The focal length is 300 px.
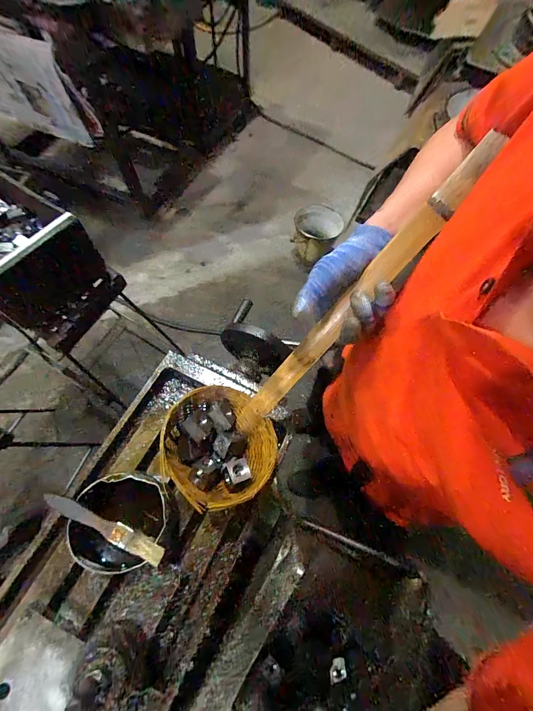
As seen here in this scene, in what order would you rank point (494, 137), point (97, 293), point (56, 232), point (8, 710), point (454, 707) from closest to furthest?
point (454, 707) < point (494, 137) < point (8, 710) < point (56, 232) < point (97, 293)

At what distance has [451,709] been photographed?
0.219 m

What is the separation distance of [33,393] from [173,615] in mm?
1324

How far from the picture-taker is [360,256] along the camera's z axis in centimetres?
30.3

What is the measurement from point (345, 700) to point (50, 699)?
0.366 metres

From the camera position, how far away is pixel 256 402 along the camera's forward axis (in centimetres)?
39.1

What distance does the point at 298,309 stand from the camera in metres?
0.300

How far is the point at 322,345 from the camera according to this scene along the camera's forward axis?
1.125 feet

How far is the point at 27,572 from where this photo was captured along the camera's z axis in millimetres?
364

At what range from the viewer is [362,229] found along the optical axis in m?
0.322

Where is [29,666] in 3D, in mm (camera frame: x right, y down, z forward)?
(-252, 331, 321)

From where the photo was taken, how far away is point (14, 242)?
651 millimetres

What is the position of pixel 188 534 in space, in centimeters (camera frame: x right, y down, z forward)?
(-10.0, 23.0, 38.8)

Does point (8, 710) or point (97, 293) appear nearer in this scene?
point (8, 710)

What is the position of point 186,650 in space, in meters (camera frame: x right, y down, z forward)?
(-0.091, 0.334, 0.342)

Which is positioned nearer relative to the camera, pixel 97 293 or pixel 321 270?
pixel 321 270

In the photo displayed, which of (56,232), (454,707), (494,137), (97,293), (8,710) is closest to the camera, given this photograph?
(454,707)

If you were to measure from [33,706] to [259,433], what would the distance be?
351 mm

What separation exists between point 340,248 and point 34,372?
4.961 ft

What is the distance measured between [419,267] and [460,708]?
0.343 m

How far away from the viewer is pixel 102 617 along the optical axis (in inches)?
13.62

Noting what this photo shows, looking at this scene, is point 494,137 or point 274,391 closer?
point 494,137

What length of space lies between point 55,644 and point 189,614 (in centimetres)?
14.2
